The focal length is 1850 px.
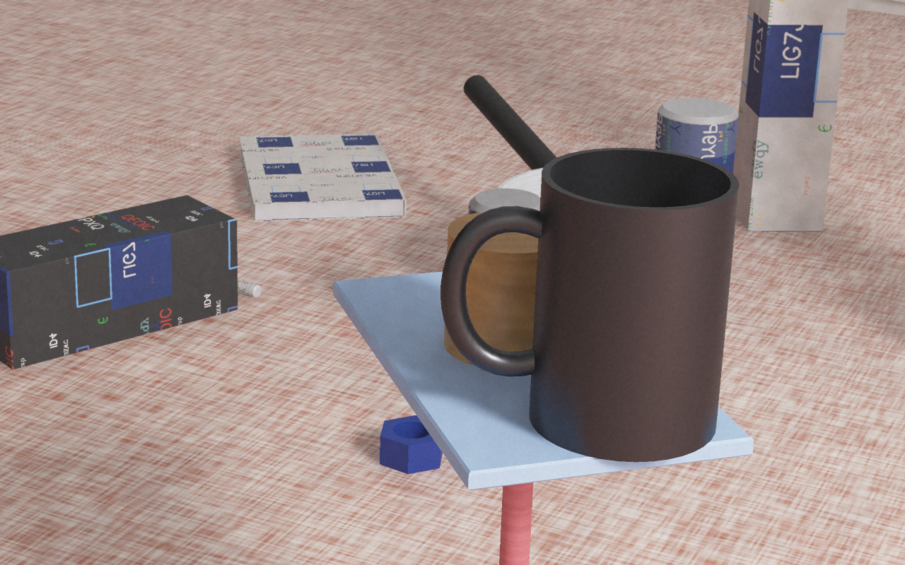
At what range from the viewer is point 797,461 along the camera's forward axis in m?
1.198

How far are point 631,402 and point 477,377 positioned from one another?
0.310ft

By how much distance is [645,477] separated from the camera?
46.12 inches

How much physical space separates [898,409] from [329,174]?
596 mm

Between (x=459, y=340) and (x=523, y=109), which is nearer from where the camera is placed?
(x=459, y=340)

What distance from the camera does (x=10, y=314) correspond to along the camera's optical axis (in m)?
1.275

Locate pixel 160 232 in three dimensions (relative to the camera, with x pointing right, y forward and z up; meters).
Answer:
(-0.213, 1.346, 0.037)

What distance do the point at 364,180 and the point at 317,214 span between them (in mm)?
71

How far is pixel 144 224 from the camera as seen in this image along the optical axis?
4.458ft

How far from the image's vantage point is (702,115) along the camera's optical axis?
1.501 meters

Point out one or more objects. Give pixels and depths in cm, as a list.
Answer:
- book (319, 178): 165.1 cm
- mug (616, 301): 67.4 cm

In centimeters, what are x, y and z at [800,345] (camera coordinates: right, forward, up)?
(25.9, 137.7, -4.7)

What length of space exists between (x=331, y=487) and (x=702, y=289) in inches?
20.07

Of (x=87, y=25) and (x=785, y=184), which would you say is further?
(x=87, y=25)

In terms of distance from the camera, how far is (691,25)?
2308mm

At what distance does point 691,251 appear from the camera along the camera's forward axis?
670 mm

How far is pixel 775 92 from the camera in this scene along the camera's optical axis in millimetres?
1560

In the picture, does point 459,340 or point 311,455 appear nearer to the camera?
point 459,340
